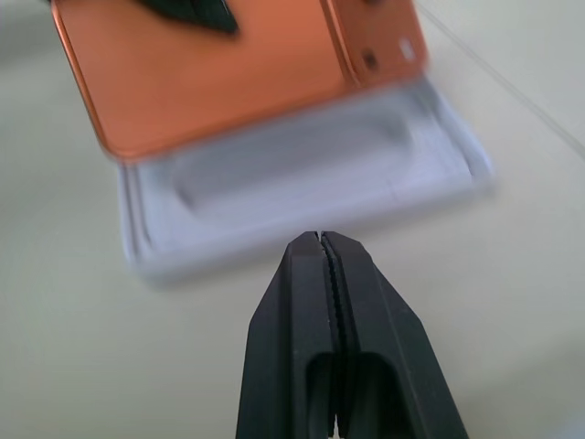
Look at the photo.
The spot at pixel (389,70) vs the spot at pixel (450,151): is the first one nearer the camera? True or false?
=> true
camera to the spot at pixel (251,37) distance pls
Report lengths in centimetres.
=> roughly 15.7 centimeters
What is the depth value of the spot at pixel (152,264) in centimetres?
=> roughly 17.8 centimeters
At what distance from the camera does the spot at pixel (422,181) appear in centimetres?
=> roughly 19.9 centimeters
Quick one: depth of the spot at pixel (319,86) in centimetres?
=> roughly 16.1 centimeters
Guess how far the spot at pixel (177,193) is from the lens. Report lengths in centimetres.
=> roughly 19.9 centimeters
How far is the spot at pixel (422,181) to the spot at pixel (450,151) in centimetres?
=> roughly 2.9 centimeters
